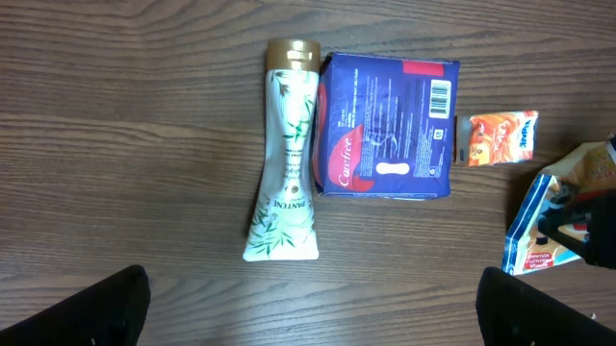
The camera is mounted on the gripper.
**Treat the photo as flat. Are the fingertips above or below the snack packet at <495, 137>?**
The fingertips appear below the snack packet at <495, 137> in the photo.

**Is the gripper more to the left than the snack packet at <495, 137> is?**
yes

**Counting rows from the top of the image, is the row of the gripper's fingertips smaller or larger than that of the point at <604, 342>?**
The row number is smaller for the gripper's fingertips.

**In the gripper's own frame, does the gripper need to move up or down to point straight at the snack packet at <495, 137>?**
Move the gripper down.

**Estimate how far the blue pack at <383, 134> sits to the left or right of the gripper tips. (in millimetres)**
From here, 64 millimetres to the right.

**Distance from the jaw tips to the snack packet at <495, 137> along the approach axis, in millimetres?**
About 222 millimetres along the axis.

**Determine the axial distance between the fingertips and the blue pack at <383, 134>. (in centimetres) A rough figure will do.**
Close to 19 centimetres.

